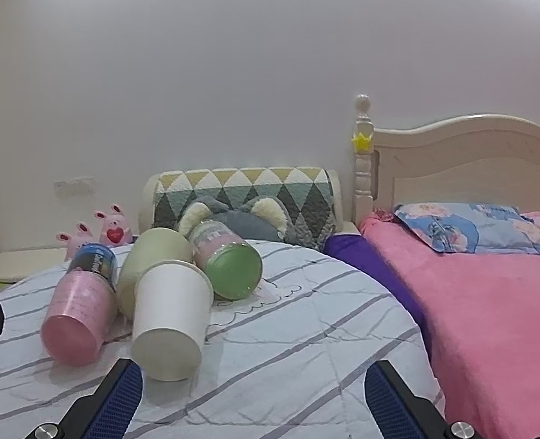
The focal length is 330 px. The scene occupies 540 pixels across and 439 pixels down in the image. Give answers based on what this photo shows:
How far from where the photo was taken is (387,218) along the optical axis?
1.297 meters

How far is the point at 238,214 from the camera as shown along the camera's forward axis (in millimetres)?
1073

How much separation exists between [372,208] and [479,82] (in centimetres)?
82.4

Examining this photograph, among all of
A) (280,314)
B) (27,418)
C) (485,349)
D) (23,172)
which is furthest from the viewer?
(23,172)

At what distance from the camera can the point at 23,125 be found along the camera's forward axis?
1.283m

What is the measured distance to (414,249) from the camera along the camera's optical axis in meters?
0.967

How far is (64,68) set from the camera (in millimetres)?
1222

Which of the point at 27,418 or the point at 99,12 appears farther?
the point at 99,12

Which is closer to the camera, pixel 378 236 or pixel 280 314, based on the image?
pixel 280 314

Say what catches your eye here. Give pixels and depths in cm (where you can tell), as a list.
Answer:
- green-bottomed patterned cup [228, 258]: 34.3 cm
- white paper cup [170, 316]: 21.8 cm
- pale green cup [151, 258]
- pink cup [77, 316]: 22.2 cm

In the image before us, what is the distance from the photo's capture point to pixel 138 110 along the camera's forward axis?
1.282 metres

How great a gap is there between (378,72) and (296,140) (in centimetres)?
45.7

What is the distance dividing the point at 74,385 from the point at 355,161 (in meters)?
1.266

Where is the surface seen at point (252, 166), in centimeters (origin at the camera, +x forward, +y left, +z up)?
(132.7, 6.9, 21.5)

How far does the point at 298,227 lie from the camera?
45.19 inches

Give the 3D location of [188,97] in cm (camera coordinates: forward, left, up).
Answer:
(126.9, 32.1, 50.8)

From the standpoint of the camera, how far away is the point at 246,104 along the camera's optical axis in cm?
127.4

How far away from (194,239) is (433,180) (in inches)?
47.21
